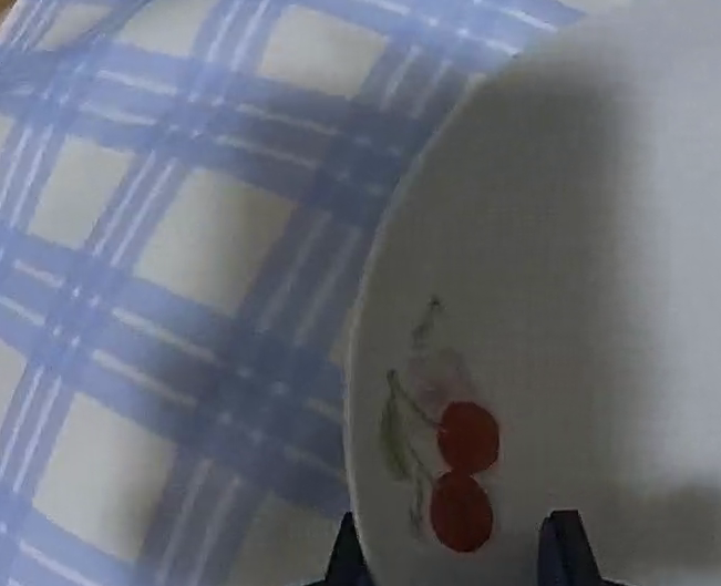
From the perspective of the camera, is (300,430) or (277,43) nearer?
(300,430)

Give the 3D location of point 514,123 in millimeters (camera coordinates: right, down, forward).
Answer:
(29, -33, 127)

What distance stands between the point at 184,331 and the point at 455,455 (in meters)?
0.06

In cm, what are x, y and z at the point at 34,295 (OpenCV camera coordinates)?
(-8.2, -0.1, 15.9)

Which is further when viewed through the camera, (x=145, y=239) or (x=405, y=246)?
(x=145, y=239)

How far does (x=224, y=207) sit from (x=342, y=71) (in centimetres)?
4.3

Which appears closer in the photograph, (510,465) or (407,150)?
(510,465)

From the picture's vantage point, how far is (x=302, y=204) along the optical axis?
0.15 m

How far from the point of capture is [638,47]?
131 mm

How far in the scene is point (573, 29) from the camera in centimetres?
12.7

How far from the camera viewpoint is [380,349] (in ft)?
0.37

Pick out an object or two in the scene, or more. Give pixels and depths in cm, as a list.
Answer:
- blue checked tablecloth (117, 256): 15.4 cm

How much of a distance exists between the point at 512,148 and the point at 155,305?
82mm

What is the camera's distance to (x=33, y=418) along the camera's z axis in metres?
0.15

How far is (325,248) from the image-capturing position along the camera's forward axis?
144 millimetres

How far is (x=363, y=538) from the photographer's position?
0.10 metres

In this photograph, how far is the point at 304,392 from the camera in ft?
0.44

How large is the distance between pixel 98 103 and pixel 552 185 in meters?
0.12
